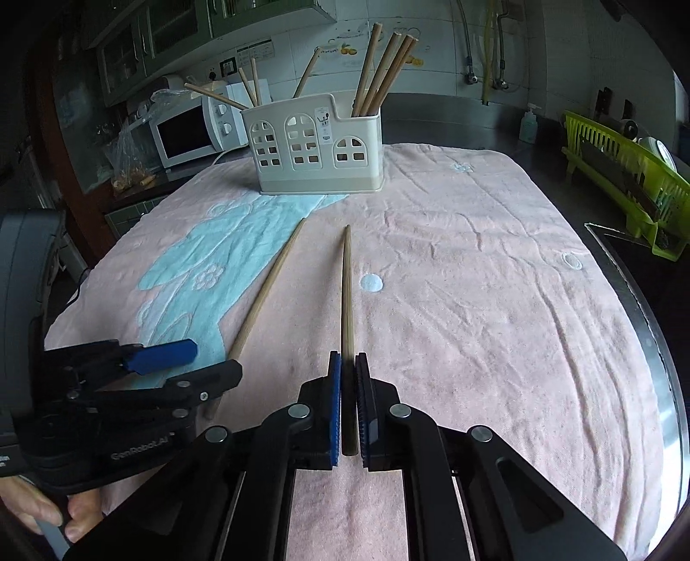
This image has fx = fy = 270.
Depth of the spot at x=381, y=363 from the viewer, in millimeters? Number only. 171
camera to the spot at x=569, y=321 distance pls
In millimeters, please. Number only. 165
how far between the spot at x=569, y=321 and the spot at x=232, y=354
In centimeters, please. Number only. 27.9
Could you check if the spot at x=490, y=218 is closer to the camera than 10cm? Nope
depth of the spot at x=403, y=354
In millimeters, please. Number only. 173
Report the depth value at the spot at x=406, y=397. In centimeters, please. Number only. 15.2
